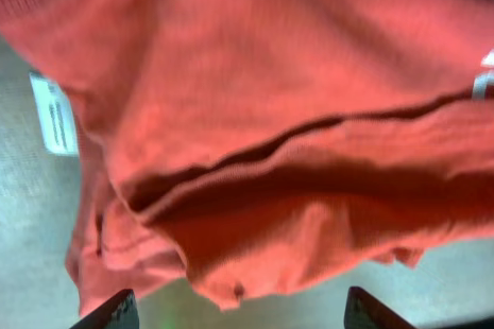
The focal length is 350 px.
The approach depth from the fingertips to the T-shirt seen at (324, 132) is about 6.0 cm.
The lateral offset of the T-shirt seen at (324, 132) from the gripper fingertips is 3.2 cm to the right.
